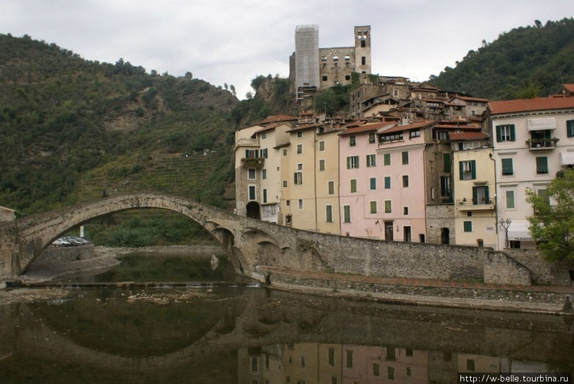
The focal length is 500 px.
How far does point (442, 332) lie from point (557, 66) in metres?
60.7

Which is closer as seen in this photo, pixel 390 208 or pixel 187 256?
pixel 390 208

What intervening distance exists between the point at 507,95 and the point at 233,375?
55267 millimetres

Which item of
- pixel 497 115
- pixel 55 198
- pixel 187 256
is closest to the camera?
pixel 497 115

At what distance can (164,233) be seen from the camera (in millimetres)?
71438

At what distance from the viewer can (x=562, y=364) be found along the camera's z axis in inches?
701

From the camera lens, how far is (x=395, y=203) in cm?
3497

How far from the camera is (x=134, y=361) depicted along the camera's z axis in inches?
794

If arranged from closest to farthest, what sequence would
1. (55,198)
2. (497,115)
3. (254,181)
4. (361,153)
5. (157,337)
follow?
(157,337) < (497,115) < (361,153) < (254,181) < (55,198)

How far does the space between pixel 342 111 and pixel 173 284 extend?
37.7m

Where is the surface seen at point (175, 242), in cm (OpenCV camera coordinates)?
(-1566, 705, 7019)

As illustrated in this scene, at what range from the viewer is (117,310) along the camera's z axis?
92.7ft

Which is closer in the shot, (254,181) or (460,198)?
(460,198)

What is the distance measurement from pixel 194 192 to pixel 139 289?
132 ft

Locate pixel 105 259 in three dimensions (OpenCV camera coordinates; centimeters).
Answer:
(-2000, 742, 5497)

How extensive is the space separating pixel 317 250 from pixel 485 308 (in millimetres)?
12343

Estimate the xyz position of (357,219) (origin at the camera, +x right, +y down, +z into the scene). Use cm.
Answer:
(524, 202, 3709)

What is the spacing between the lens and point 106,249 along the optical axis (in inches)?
2574

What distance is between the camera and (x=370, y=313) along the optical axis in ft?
86.4

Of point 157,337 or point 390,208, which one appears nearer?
point 157,337

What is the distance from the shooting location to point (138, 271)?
4738 centimetres

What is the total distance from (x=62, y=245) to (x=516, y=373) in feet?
148

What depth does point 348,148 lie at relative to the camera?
3797cm
